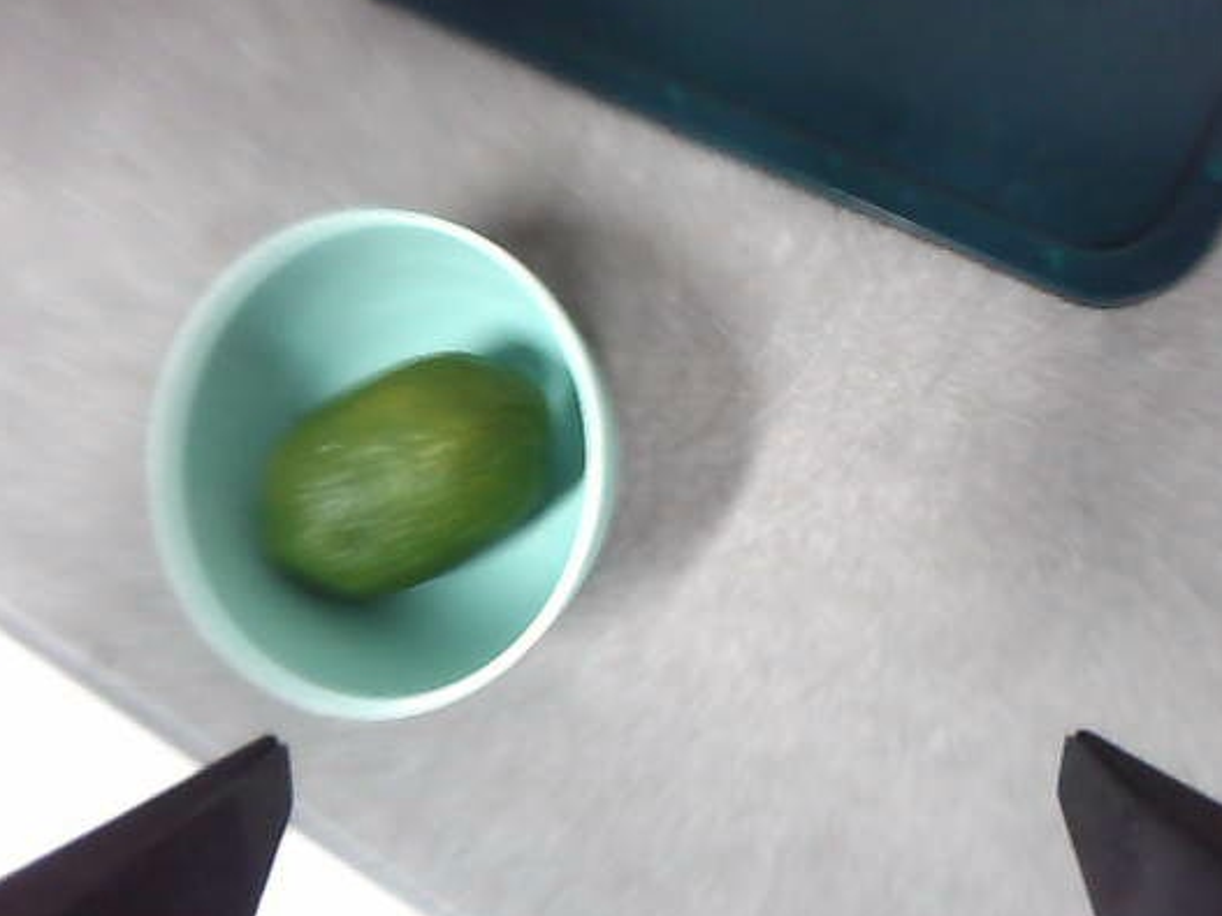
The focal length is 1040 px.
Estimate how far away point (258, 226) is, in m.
0.326
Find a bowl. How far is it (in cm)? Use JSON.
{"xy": [219, 358], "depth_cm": 26.9}
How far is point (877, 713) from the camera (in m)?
0.273
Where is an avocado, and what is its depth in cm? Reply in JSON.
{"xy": [406, 476], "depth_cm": 25.6}
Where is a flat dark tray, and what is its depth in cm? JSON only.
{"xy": [912, 82], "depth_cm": 26.9}
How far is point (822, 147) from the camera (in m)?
0.274
